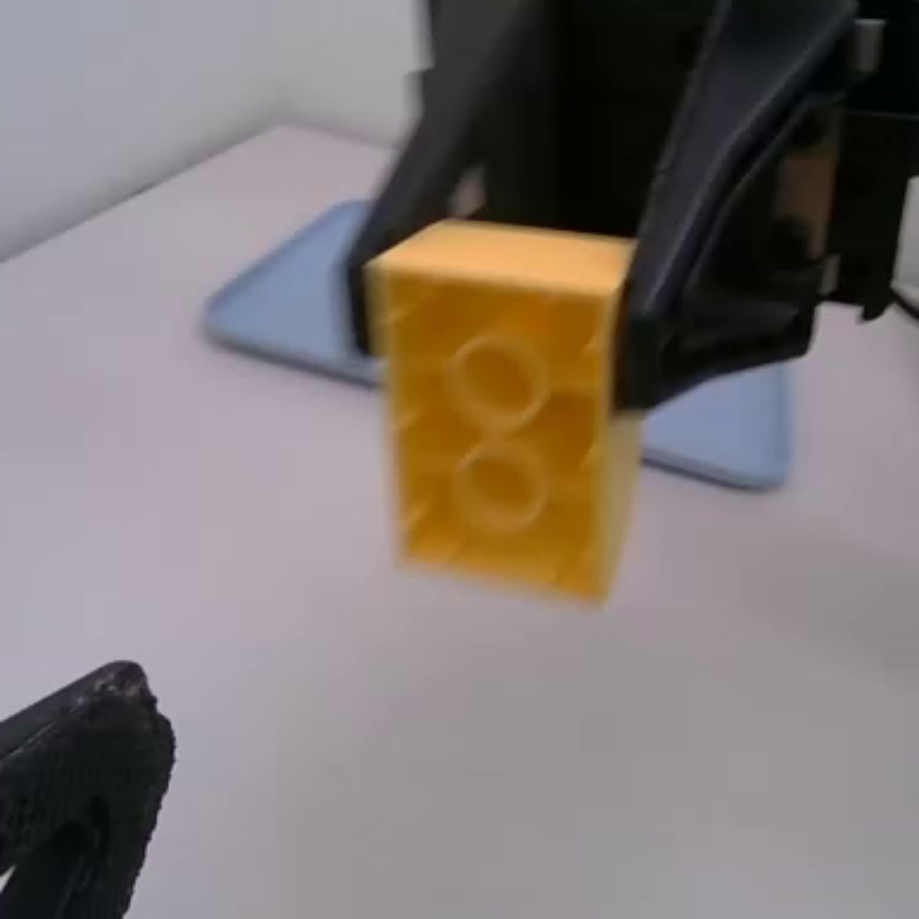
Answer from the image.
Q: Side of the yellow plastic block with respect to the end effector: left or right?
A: Left.
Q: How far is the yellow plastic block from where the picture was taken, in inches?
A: 4.5 inches.
